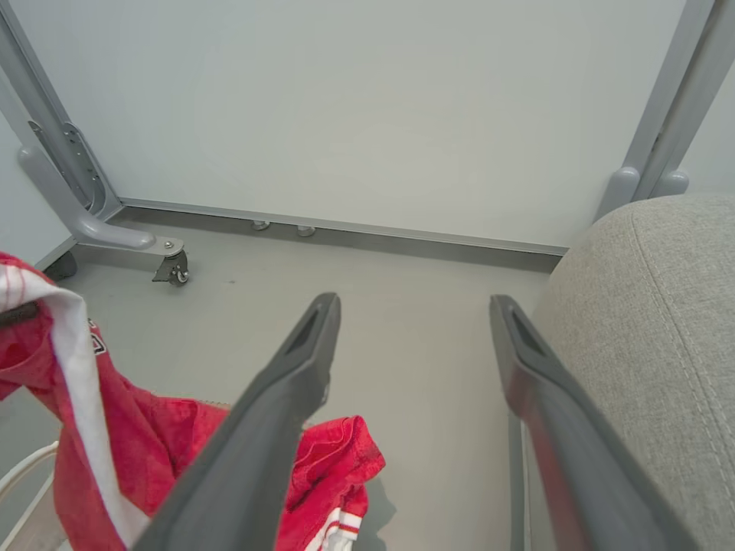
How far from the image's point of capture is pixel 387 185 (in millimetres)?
688

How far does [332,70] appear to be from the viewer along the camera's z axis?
23.14 inches

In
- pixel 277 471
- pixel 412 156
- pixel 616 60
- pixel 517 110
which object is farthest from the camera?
pixel 412 156

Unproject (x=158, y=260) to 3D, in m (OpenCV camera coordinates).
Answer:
(-0.451, -0.032, 0.862)

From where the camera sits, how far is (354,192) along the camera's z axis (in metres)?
0.72

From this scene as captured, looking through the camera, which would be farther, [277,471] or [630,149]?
[630,149]

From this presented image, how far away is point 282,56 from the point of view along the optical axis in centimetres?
59.5

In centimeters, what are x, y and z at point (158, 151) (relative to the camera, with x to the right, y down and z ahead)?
(-40.5, -24.1, 78.5)

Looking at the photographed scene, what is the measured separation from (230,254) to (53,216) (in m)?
0.32

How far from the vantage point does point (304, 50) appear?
581 millimetres

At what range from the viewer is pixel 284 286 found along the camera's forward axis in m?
0.77

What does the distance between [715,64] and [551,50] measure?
0.20 m

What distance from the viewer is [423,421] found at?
1.748ft

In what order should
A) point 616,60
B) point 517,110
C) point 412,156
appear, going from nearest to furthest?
point 616,60, point 517,110, point 412,156

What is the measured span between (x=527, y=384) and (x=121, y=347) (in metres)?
0.77

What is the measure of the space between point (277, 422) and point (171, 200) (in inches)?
35.80

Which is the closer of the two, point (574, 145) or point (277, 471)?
point (277, 471)

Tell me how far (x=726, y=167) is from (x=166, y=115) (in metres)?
0.92

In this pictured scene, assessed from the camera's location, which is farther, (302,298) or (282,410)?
(302,298)

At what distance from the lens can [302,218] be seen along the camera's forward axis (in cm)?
79.7

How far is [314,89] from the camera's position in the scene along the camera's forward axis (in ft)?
2.02

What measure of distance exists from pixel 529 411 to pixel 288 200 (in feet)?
2.44

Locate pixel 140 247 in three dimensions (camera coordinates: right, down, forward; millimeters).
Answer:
(-433, -53, 767)
